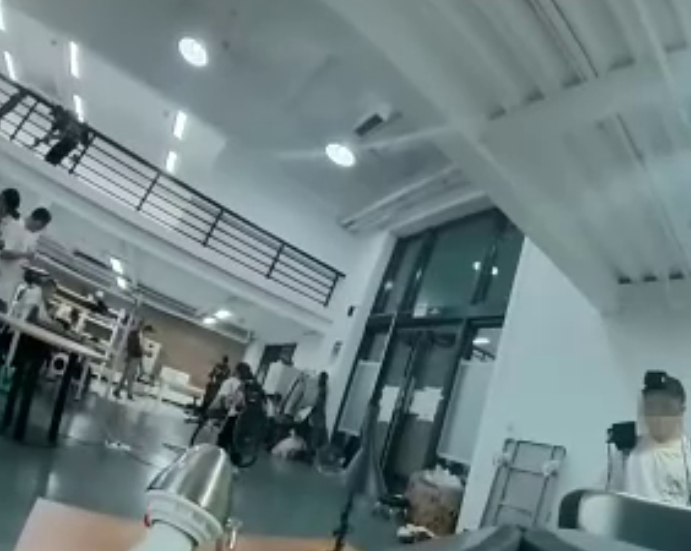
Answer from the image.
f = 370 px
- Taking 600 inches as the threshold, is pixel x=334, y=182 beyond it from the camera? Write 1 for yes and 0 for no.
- 0
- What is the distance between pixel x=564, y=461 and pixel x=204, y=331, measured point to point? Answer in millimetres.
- 7278 millimetres
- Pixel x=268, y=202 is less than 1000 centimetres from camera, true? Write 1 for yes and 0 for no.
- 1
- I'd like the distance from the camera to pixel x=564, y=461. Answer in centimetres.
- 233.6 centimetres
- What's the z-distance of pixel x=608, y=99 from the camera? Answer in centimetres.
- 133.3 centimetres
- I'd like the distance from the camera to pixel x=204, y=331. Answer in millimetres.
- 8011 millimetres
